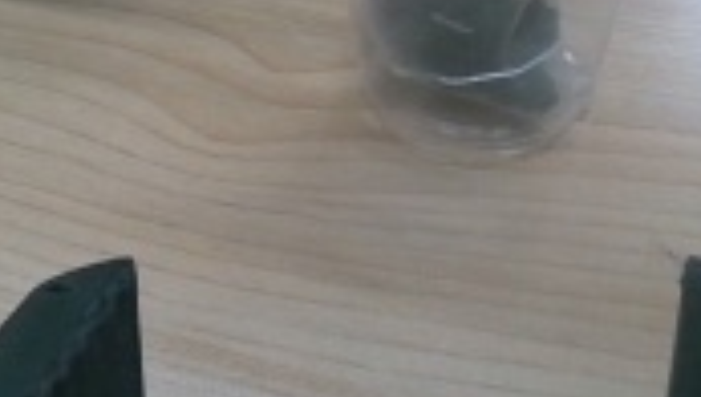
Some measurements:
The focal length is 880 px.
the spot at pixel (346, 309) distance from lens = 15.4 centimeters.
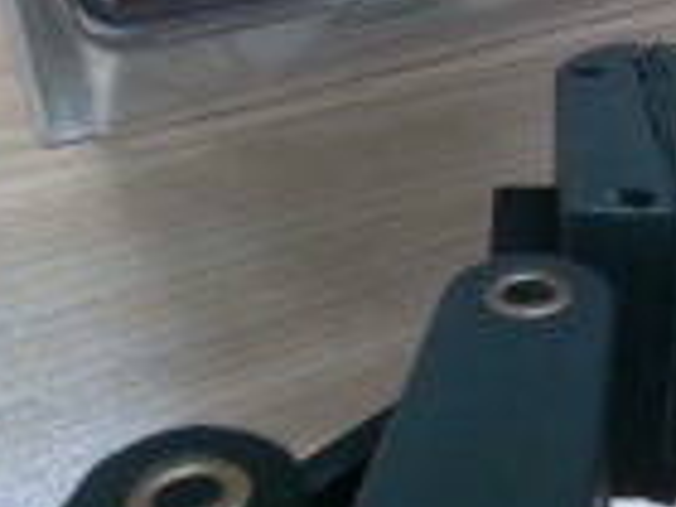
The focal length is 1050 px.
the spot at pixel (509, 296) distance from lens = 8.0 centimeters.
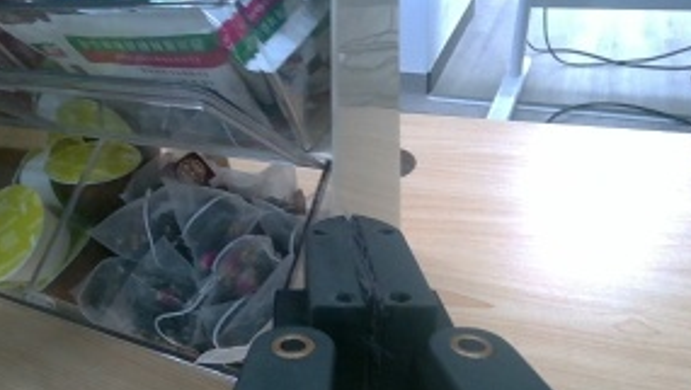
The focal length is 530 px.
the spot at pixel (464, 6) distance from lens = 232.0 centimeters.
